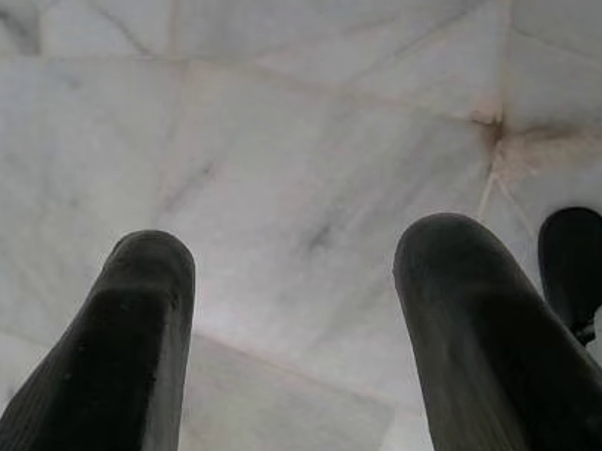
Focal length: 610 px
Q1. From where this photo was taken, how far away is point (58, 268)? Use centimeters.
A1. 76.0 centimeters

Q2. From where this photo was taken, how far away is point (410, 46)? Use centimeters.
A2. 63.6 centimeters

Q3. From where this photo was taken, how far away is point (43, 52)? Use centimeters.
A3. 75.8 centimeters

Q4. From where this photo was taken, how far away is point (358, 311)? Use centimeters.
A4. 66.5 centimeters

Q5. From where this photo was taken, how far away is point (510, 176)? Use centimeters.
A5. 61.9 centimeters

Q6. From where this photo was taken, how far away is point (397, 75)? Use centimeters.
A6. 64.0 centimeters

